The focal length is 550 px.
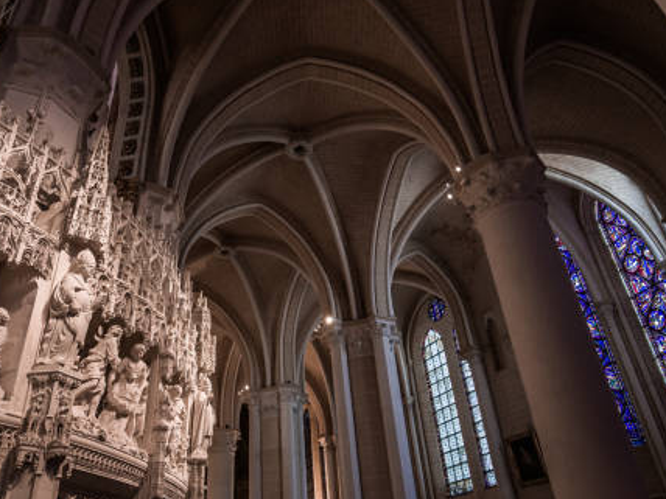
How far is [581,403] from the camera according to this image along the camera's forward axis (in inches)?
260

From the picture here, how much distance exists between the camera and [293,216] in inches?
558

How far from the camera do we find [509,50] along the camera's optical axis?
30.2 feet

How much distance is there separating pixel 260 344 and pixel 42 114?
12.8 meters

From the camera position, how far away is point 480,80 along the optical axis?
9.12 metres

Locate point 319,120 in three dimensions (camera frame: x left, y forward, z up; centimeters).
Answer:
(31, 1253, 294)

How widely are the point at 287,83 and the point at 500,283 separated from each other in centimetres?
586

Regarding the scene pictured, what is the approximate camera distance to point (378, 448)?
11.9 metres

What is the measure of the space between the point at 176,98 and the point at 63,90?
3871 mm

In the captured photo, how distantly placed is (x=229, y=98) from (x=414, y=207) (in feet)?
19.6

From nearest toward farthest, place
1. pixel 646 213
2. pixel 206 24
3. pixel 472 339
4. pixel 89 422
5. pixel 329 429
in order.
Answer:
pixel 89 422
pixel 206 24
pixel 646 213
pixel 472 339
pixel 329 429

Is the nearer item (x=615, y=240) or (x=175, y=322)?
(x=175, y=322)

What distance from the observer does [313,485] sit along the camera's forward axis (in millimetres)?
23530

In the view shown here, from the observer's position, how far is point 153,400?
18.5 ft

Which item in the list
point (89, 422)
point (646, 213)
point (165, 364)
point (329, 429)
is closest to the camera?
point (89, 422)

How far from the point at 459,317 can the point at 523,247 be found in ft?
32.6

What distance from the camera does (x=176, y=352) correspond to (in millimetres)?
6083

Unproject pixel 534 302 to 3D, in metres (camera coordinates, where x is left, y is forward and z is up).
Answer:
(-2.60, 7.27, -0.68)

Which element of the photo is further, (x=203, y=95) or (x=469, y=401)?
(x=469, y=401)

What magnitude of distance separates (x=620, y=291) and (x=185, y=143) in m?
11.4

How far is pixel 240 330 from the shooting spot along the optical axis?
56.9 ft

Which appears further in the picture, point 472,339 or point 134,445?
point 472,339

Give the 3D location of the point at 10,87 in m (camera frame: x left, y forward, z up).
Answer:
(3.09, 5.17, 1.55)
